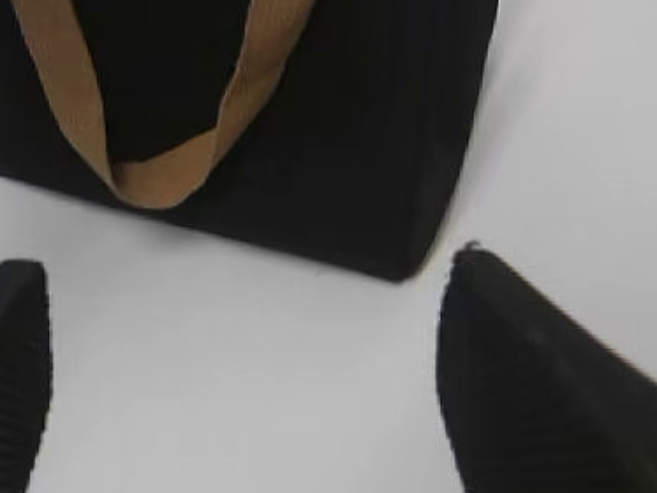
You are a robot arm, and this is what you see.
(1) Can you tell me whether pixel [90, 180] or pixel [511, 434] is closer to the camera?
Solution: pixel [511, 434]
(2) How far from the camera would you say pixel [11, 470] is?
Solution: 10.5 centimeters
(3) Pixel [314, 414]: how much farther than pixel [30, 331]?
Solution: 27.4 centimeters
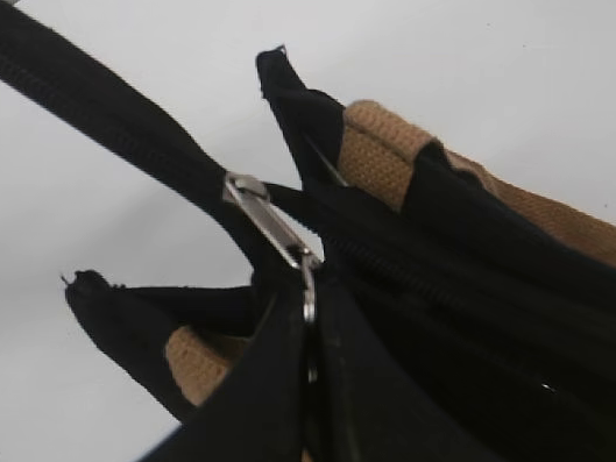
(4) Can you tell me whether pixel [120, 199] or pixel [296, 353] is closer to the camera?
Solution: pixel [296, 353]
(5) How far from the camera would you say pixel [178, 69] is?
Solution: 45.4 centimeters
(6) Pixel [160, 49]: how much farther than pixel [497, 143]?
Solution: 11.3 centimeters
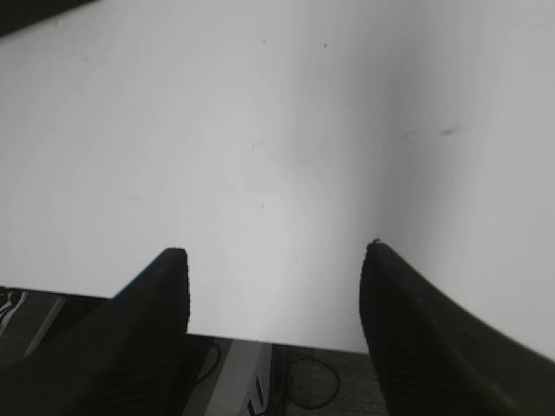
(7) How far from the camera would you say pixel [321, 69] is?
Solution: 29.8 centimeters
